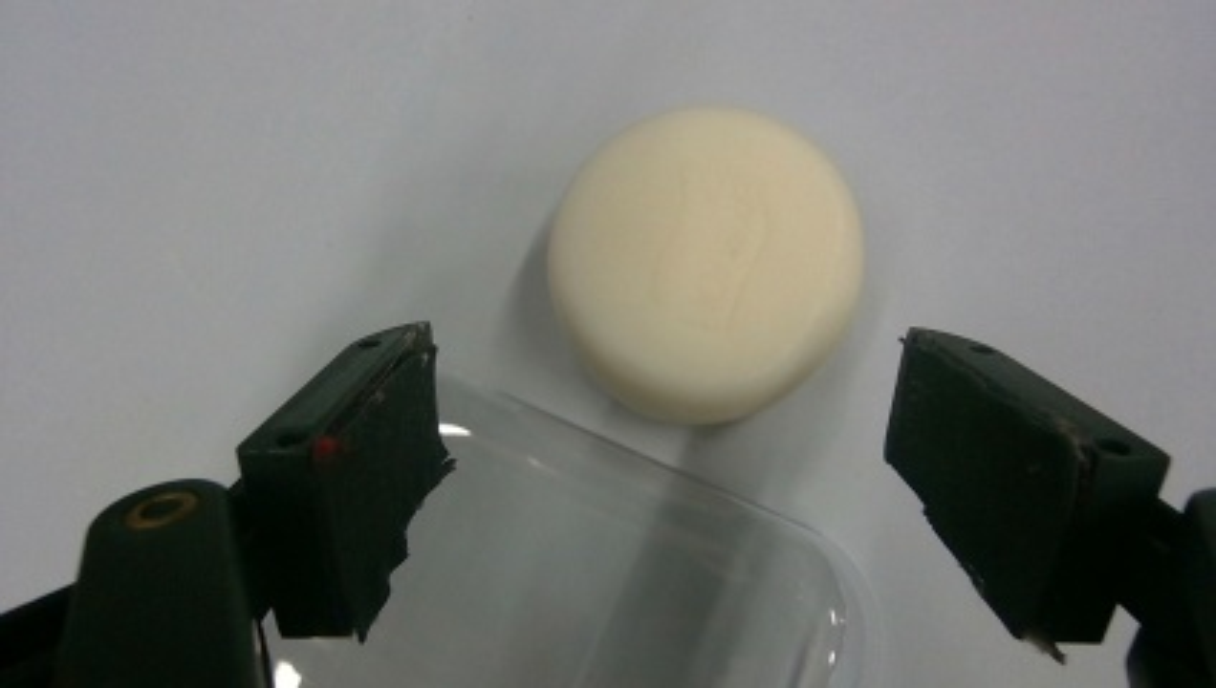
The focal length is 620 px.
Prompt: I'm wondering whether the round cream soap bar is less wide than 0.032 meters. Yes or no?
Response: No.

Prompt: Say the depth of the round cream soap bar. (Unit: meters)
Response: ~0.123 meters.

